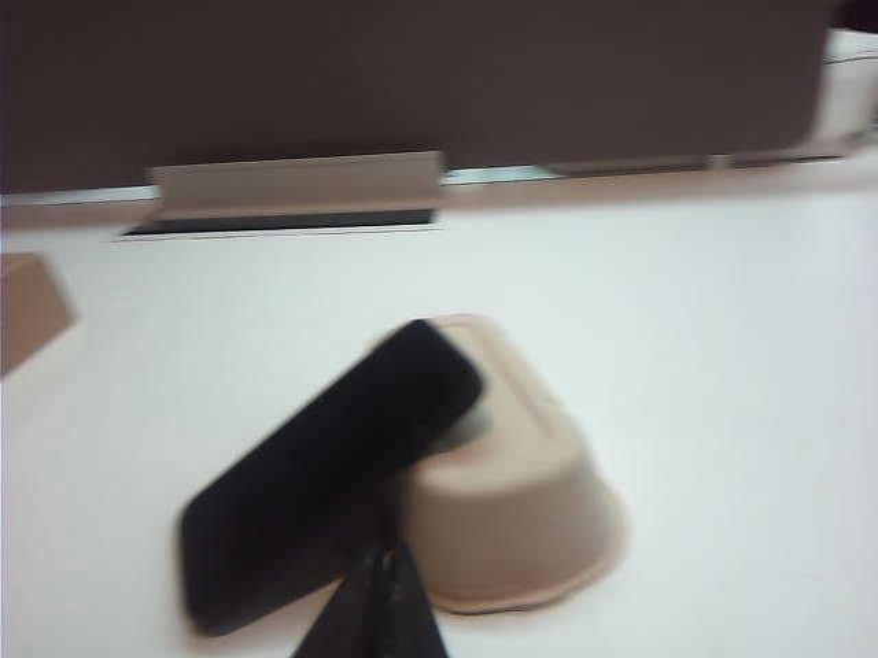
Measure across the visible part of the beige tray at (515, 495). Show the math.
Real size ≈ 8.1 cm
Edge pixels: (407, 493), (578, 428)
Size in the image = √((578 - 407)² + (493 - 428)²) = 183 px
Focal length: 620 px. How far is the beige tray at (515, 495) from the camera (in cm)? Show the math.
Distance = focal length × real size / size in the image = 620 × 8.1 / 183 = 27.4 cm
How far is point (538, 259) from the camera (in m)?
0.571
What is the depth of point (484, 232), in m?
0.643
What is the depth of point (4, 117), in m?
0.814
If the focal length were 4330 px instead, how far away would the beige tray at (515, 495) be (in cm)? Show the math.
Distance = focal length × real size / size in the image = 4330 × 8.1 / 183 = 191.7 cm
